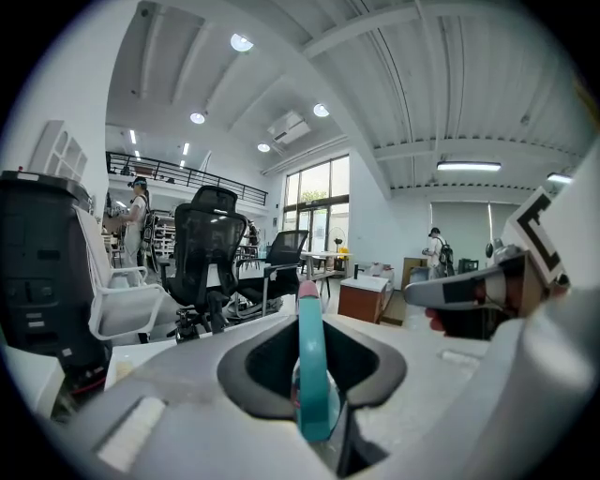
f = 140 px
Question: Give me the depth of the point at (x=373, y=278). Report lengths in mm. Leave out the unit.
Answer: 1563

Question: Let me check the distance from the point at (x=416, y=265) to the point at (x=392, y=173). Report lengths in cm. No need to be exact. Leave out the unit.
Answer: 231

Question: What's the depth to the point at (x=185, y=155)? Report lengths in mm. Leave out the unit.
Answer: 3860

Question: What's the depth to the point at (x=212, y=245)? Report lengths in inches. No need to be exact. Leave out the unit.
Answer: 34

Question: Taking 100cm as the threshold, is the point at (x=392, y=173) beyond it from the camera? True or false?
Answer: true

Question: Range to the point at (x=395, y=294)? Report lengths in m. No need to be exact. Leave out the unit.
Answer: 2.95

